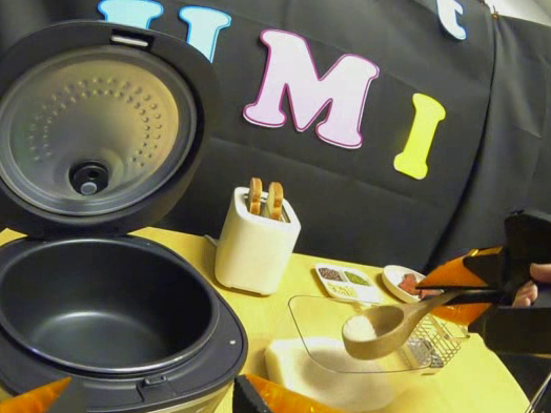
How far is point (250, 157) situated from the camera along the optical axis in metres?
0.844

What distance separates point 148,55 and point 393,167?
890 mm

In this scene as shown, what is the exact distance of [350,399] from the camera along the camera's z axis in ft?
1.192

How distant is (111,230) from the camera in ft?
1.121

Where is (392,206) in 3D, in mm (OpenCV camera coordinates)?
(385, -6, 1043)

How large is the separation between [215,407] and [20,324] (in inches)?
8.07

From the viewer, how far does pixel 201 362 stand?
0.729 ft

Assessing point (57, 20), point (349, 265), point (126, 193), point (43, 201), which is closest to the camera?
point (43, 201)

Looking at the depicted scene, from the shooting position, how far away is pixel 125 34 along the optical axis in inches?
8.57

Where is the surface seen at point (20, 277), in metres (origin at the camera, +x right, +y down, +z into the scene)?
(-0.229, 0.075, 0.235)

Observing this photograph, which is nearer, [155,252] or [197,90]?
[197,90]

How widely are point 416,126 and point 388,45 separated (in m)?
0.289

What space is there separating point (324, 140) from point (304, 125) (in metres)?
0.073

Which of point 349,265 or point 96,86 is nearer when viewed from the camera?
point 96,86

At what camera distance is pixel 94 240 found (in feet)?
1.049

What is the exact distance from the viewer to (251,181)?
63.8cm

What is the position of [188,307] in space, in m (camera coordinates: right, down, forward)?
(-0.084, 0.116, 0.317)

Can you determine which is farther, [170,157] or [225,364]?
[170,157]

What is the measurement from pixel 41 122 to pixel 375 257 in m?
1.047

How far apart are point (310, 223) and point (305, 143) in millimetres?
252

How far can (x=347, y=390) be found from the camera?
37.9cm

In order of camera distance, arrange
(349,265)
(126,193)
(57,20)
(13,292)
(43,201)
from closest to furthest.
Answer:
(13,292) < (43,201) < (126,193) < (57,20) < (349,265)

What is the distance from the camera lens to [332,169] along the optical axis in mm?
932
